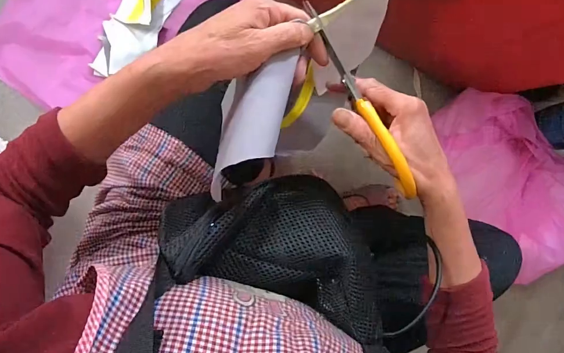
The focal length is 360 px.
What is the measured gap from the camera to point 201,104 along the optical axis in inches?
15.50

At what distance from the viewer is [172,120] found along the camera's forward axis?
402 millimetres

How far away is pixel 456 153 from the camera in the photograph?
827mm

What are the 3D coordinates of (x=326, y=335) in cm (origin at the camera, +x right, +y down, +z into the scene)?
(3.3, 12.5, 25.8)

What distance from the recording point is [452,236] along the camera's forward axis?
0.311 metres

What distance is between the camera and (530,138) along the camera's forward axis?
0.758 meters

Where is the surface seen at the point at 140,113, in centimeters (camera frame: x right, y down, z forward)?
(-11.0, -4.6, 25.9)

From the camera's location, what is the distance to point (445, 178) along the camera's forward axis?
0.301 meters

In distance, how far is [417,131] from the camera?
0.295 metres

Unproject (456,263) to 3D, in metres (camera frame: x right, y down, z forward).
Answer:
(0.171, 0.092, 0.320)

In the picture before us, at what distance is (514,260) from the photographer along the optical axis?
1.548 ft

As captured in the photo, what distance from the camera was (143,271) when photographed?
256 millimetres
